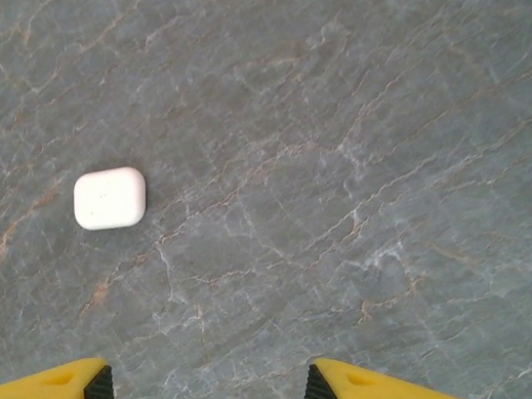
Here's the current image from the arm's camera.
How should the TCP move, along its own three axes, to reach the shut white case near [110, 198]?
7.3 cm left; 3.8 cm down; 20.6 cm forward

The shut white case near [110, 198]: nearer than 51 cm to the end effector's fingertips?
Yes

